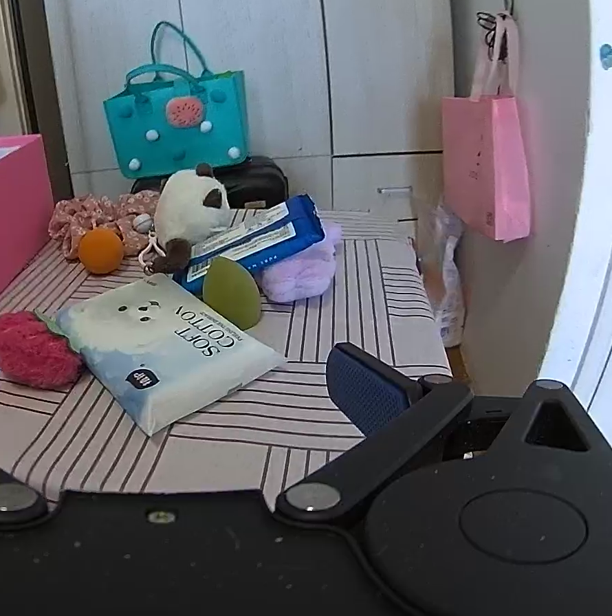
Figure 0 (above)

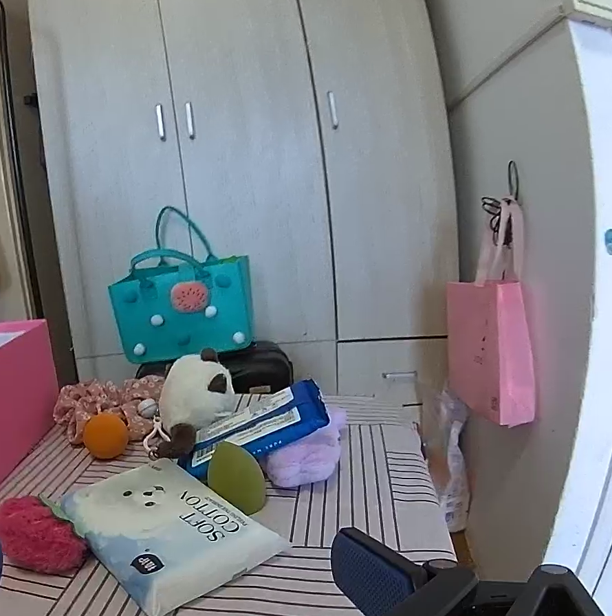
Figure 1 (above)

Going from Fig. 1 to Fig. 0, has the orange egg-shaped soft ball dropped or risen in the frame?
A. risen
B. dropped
A.
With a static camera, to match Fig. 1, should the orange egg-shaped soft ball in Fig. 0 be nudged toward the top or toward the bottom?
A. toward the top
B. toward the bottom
B.
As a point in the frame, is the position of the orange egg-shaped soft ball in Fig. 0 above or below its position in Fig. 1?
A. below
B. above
B.
